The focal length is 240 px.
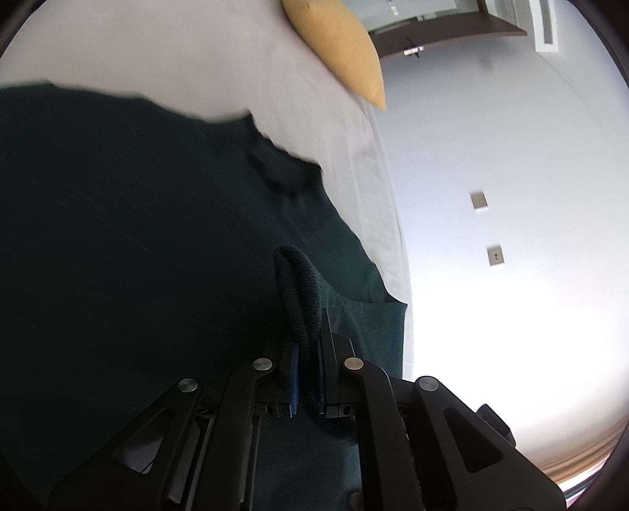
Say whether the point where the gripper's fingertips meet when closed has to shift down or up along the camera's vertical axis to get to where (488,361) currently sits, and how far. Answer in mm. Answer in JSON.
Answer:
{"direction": "down", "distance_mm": 604}

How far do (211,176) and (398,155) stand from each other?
1660 millimetres

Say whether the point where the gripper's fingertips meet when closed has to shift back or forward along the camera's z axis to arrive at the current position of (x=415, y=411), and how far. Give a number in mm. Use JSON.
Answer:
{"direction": "back", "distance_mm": 69}

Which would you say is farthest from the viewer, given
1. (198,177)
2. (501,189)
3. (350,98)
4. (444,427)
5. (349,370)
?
(501,189)

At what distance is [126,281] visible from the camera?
0.328 feet

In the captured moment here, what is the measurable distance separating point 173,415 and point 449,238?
1.537 m

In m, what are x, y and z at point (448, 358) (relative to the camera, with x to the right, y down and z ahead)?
(0.831, 0.623, 1.224)

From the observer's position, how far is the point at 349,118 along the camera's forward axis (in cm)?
52.2

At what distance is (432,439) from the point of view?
46 millimetres

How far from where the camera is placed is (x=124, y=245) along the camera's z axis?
10.2 centimetres

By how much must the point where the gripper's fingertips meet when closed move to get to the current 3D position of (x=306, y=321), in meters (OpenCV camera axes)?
(-0.002, -0.005, -0.022)

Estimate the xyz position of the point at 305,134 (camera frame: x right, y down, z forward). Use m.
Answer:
(-0.010, -0.174, 0.318)

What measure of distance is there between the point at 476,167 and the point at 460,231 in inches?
18.12

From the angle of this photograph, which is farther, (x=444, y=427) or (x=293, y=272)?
(x=293, y=272)

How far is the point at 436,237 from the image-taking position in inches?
53.28

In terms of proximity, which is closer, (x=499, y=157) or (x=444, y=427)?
(x=444, y=427)

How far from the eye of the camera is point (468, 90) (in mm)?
1260

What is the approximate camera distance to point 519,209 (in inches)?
42.45

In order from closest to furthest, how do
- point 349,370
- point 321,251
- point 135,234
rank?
point 349,370 → point 135,234 → point 321,251

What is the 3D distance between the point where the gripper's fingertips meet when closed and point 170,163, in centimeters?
13.6

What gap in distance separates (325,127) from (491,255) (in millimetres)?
1317

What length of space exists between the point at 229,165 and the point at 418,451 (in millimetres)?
216

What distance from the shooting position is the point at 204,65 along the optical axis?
17.0cm

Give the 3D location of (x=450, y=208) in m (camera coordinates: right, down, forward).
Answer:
(0.859, -0.300, 1.321)

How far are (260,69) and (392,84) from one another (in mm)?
1955

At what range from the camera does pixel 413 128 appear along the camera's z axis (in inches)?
58.74

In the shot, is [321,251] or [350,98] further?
[350,98]
